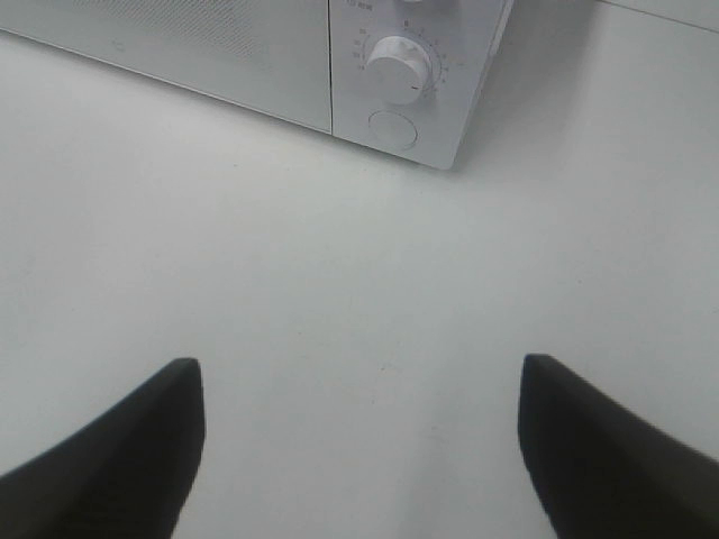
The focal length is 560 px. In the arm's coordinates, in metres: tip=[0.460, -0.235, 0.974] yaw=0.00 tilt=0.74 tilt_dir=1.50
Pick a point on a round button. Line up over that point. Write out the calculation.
Round button: at (393, 131)
Spot straight below the gripper: (324, 444)
Offset right in the image ≈ 0.043 m
Offset up in the image ≈ 0.203 m
Image right, in the arm's axes = (cos(yaw), sin(yaw)) = (cos(0.00), sin(0.00)) = (1.000, 0.000)
Image up, in the arm's axes = (-sin(yaw), cos(yaw)) = (0.000, 1.000)
Move = offset right × image right + offset up × image up = 0.043 × (1.000, 0.000) + 0.203 × (0.000, 1.000) = (0.043, 0.203) m
Goal = tip + move = (0.460, -0.235) + (0.043, 0.203) = (0.503, -0.032) m
Length of the move = √(0.043² + 0.203²) = 0.208 m
Lined up before moving (within 0.02 m)? 0.208 ≥ 0.02, so no
